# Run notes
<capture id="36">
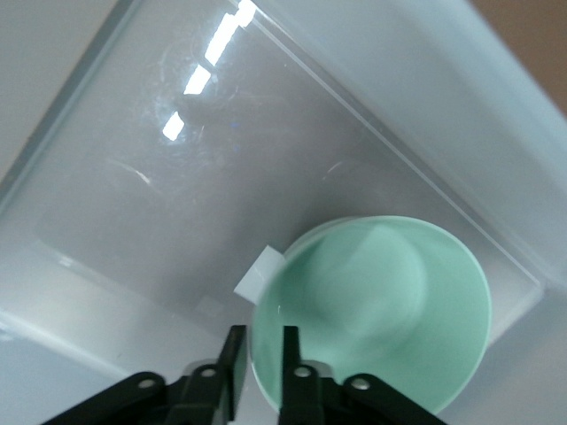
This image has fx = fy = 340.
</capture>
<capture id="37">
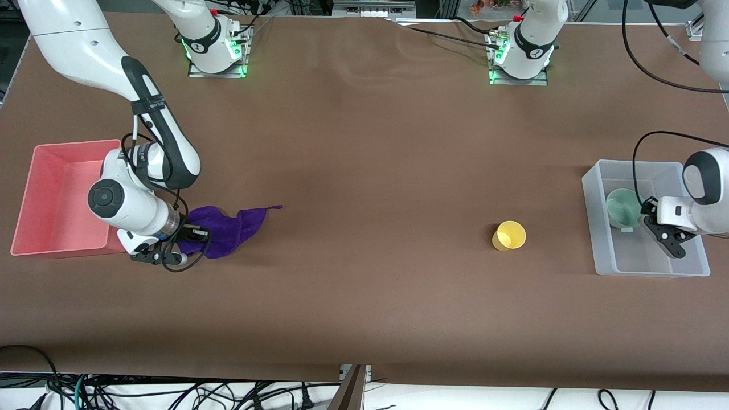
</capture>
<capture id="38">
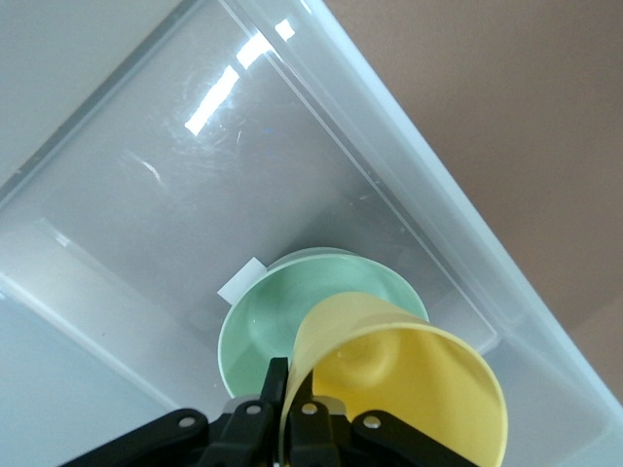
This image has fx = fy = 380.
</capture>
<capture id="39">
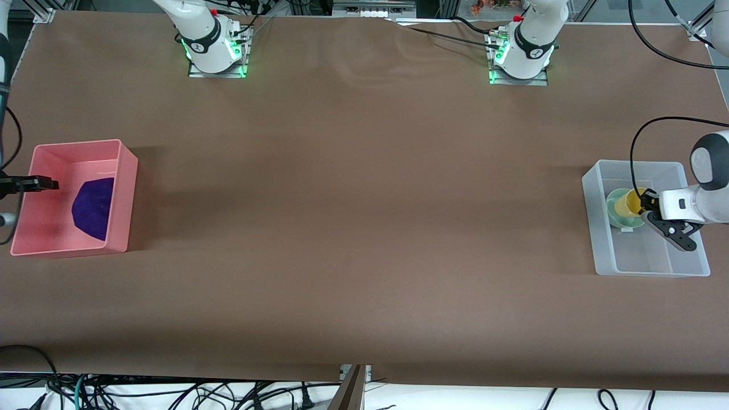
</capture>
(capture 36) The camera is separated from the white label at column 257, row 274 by 0.21 metres.
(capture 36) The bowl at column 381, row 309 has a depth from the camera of 0.20 metres.
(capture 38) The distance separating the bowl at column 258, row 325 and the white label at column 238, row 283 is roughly 0.03 metres.
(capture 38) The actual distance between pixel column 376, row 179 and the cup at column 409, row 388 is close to 0.12 metres.
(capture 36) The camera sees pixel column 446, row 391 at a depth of 0.18 metres.
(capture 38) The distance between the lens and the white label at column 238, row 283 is 0.25 metres.
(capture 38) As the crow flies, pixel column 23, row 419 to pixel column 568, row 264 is 0.36 metres.
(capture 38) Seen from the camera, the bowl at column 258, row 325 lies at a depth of 0.25 metres.
